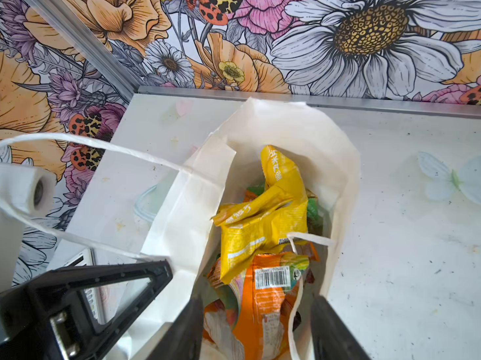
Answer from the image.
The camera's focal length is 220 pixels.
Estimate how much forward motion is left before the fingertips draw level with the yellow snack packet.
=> Around 97 mm
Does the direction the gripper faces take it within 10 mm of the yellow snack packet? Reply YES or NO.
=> NO
